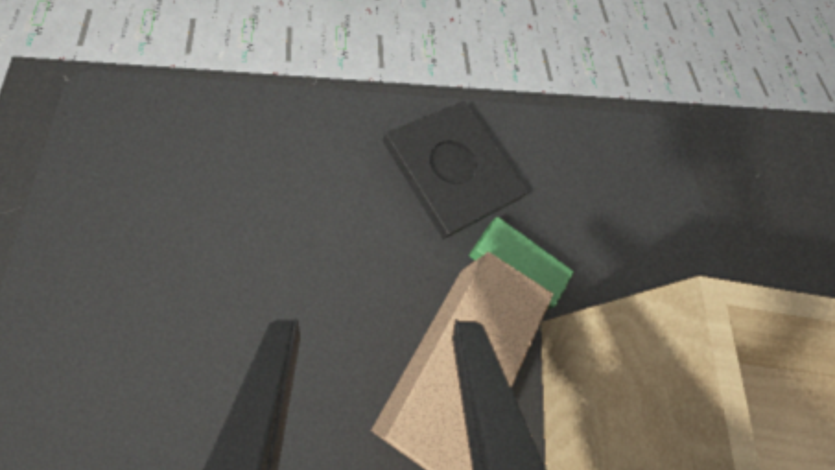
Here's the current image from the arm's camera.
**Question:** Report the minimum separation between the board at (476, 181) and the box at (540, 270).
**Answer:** 0.5 centimetres.

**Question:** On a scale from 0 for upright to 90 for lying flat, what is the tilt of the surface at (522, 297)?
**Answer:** 90 deg.

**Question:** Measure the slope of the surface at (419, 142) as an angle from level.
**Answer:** 1 deg.

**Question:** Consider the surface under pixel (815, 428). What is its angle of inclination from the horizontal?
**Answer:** 0 deg.

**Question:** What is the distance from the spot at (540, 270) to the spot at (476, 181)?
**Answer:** 6.2 centimetres.

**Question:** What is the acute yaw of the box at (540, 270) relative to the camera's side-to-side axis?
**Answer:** 34 deg.

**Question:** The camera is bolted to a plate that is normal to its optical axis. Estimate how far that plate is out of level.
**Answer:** 24 deg.

